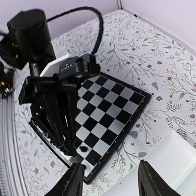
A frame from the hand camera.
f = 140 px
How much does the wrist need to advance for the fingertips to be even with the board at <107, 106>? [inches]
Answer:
10.6
